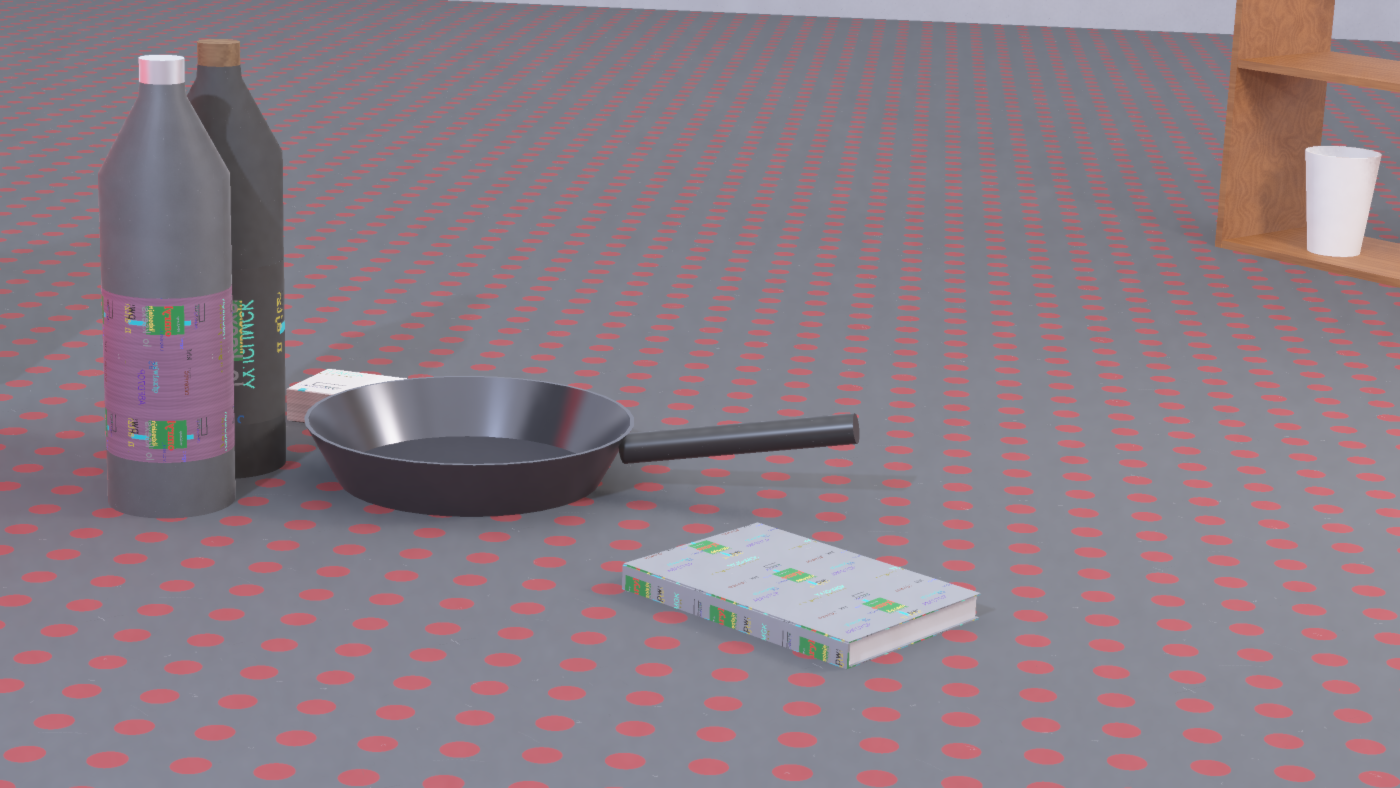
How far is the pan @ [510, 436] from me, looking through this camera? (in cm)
About 191 centimetres.
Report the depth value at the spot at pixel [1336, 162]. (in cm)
264 centimetres or so.
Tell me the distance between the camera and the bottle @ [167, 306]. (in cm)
It's 167 centimetres away.
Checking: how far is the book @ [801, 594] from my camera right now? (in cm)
It's 155 centimetres away.
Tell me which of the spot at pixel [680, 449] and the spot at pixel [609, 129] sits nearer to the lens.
The spot at pixel [680, 449], by the look of it.
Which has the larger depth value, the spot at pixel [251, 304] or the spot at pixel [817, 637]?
That's the spot at pixel [251, 304].
